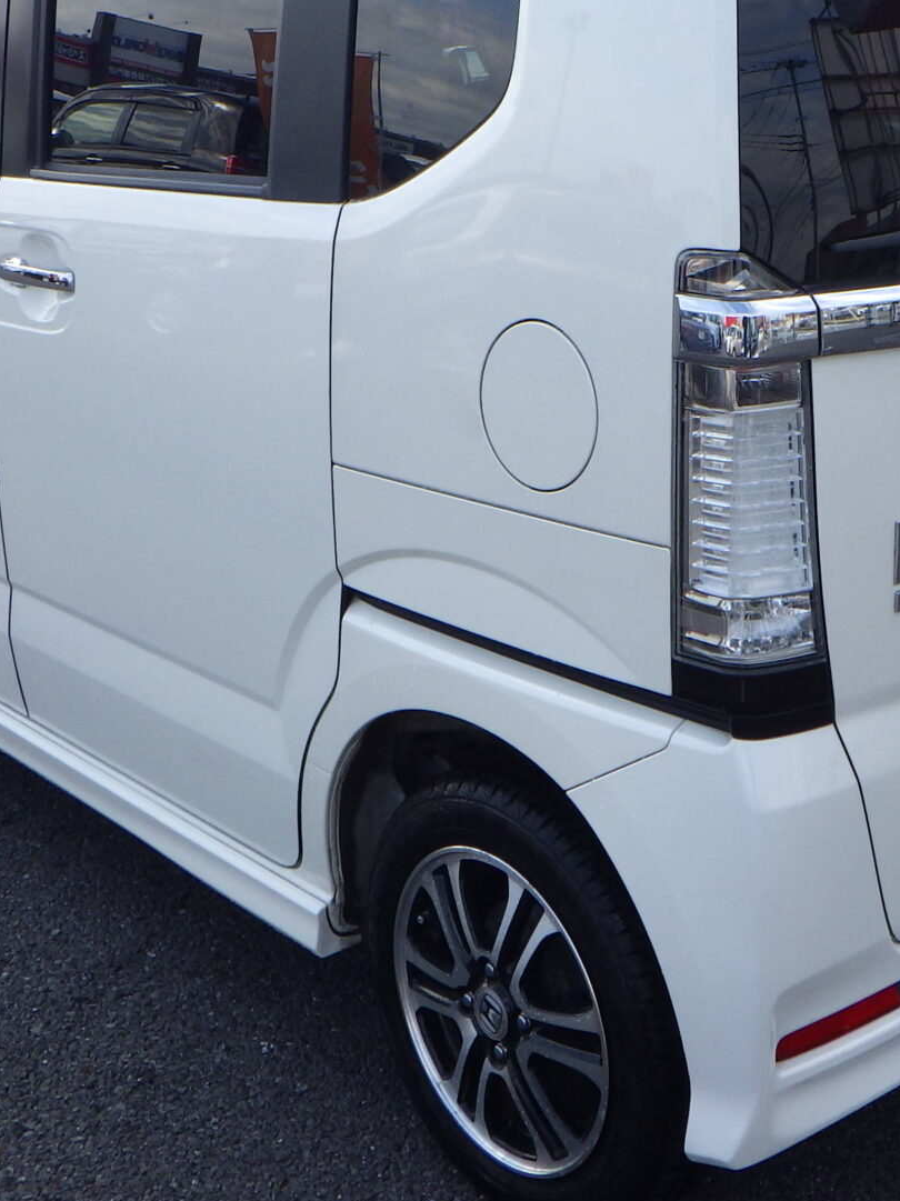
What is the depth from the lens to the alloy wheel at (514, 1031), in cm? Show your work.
Opposite edges: (444, 846), (556, 1176)
Physical size across the view: about 39.9 cm
Apparent size = sqrt((556 - 444)^2 + (1176 - 846)^2) = 348 px
Focal length: about 1840 px
Depth = focal length * physical size / apparent size = 1840 * 39.9 / 348 = 211.0 cm
